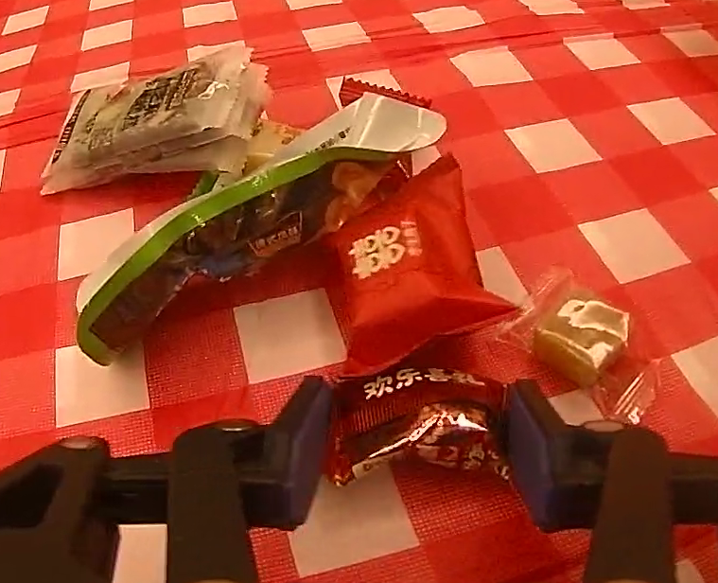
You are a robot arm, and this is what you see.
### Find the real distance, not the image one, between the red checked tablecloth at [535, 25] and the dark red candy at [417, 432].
0.236 metres.

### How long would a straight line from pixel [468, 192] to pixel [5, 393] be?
0.159 metres.

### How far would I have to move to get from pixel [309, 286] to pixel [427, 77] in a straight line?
0.122 metres.

